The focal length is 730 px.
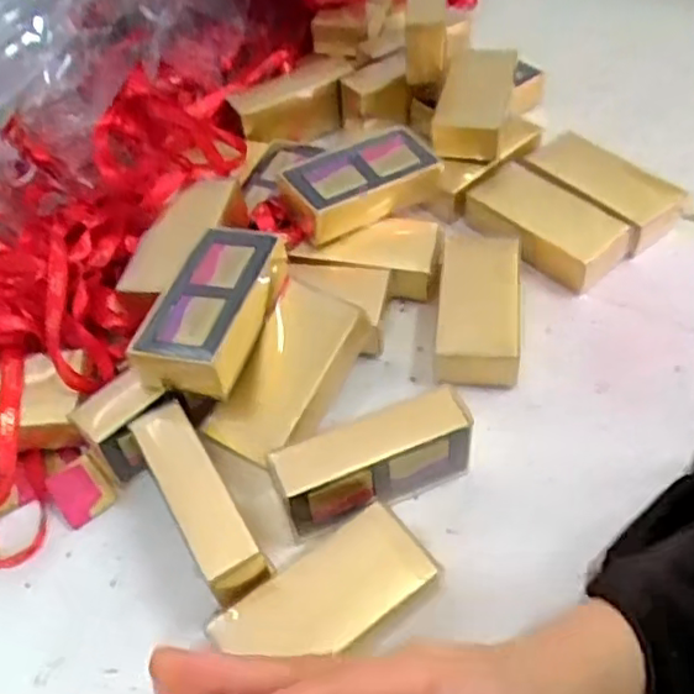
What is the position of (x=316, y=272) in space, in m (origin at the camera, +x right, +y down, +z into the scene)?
(-0.022, -0.055, 0.538)

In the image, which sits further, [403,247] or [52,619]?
[403,247]

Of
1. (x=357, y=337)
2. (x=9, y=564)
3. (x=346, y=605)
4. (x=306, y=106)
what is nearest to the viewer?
(x=346, y=605)

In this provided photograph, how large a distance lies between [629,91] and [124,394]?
1.918 feet

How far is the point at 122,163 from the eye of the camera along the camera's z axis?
0.632 meters

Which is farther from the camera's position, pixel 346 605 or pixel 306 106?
pixel 306 106

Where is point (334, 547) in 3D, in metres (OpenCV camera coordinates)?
(-0.007, 0.111, 0.402)

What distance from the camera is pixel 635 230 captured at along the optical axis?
541mm

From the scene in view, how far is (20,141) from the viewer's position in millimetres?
656

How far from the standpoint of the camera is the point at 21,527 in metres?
0.454

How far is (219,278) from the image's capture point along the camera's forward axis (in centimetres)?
45.9

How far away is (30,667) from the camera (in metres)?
0.402

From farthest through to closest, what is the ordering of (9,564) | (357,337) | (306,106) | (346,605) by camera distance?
(306,106), (357,337), (9,564), (346,605)

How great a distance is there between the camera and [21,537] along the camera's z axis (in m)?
0.451

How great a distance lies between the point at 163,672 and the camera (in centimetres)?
22.5

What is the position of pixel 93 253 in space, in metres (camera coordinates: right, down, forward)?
(-0.183, -0.067, 0.523)

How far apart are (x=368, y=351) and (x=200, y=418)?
0.411 ft

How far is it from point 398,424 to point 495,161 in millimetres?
288

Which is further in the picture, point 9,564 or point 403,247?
point 403,247

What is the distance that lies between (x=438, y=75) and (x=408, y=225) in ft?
0.629

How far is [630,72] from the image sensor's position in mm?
774

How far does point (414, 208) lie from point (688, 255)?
217 mm

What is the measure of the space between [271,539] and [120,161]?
368mm
